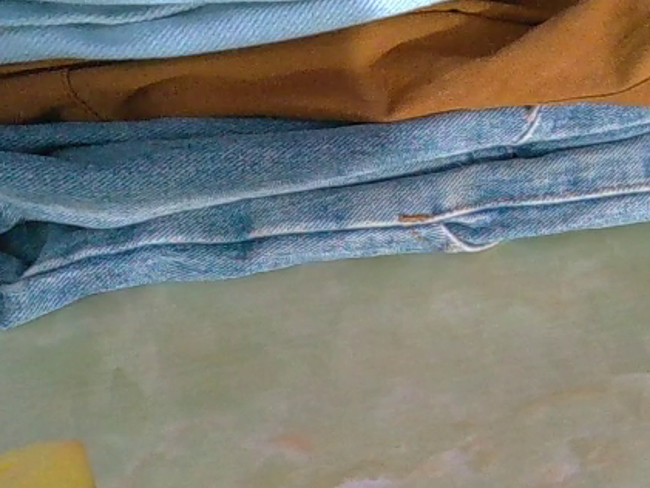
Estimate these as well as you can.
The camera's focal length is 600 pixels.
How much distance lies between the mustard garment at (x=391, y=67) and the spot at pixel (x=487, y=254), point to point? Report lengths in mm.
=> Around 70 mm, point to point.
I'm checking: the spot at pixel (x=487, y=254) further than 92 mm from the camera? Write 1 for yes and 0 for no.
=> 1
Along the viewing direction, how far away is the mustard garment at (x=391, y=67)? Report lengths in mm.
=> About 185 mm from the camera.
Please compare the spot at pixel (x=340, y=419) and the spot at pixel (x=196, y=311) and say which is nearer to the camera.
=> The spot at pixel (x=340, y=419).
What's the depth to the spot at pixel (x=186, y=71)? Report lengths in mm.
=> Maybe 180 mm.
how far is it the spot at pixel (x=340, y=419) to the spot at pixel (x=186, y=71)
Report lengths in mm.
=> Around 110 mm.
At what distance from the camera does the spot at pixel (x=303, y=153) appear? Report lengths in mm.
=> I'd say 185 mm.
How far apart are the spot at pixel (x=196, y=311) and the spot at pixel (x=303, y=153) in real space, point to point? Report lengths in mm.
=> They're about 60 mm apart.
